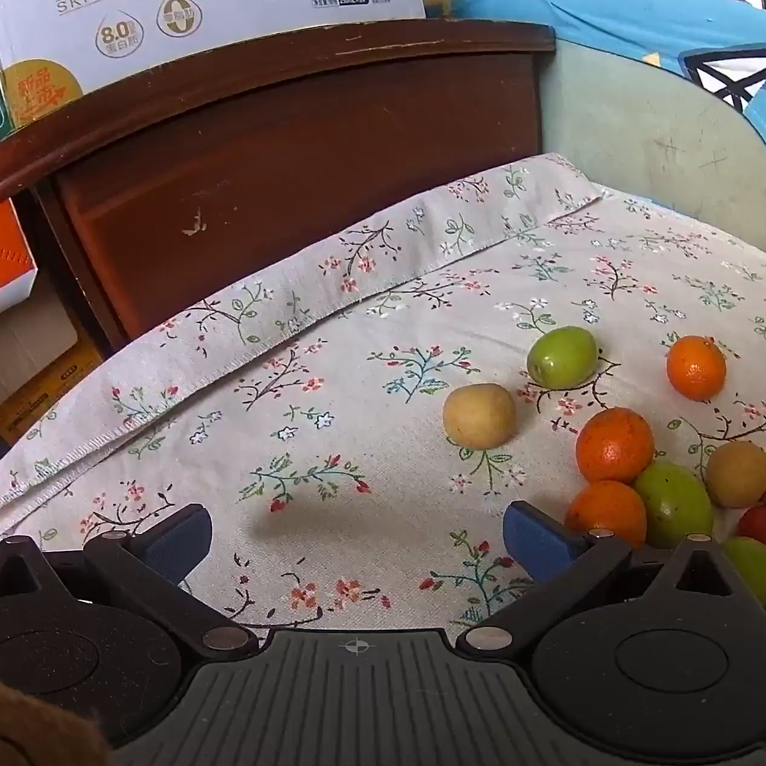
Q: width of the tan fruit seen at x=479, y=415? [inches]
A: 1.2 inches
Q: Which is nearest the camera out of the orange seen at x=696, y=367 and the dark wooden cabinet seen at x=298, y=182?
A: the orange
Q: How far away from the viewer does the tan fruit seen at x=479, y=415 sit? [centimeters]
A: 16.8 centimeters
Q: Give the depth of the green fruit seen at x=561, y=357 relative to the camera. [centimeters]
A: 18.3 centimeters
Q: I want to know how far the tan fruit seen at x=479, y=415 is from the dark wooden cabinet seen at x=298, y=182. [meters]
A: 0.190 meters
